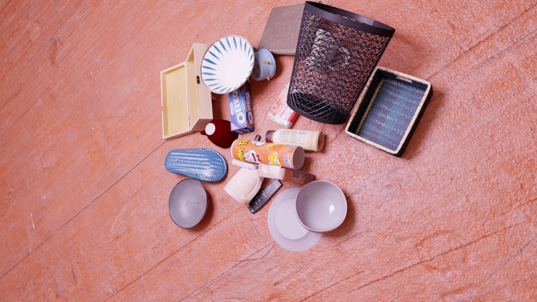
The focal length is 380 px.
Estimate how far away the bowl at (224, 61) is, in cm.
112.1
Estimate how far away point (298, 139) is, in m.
1.038
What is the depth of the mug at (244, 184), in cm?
108.7
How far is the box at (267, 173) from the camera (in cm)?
98.8
